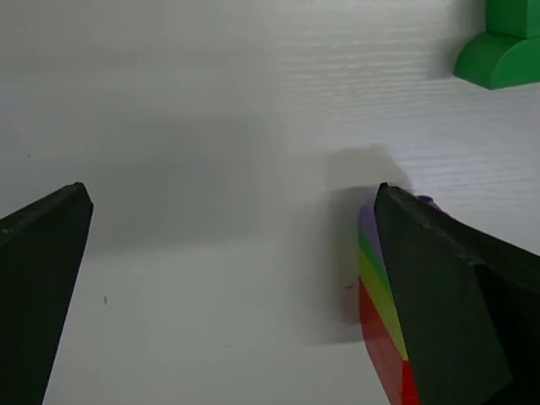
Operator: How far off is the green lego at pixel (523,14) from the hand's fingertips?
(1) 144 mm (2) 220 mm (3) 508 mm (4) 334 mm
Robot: (1)
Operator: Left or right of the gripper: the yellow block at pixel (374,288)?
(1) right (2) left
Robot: (1)
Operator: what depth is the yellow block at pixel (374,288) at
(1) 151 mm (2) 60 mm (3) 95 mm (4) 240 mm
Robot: (4)
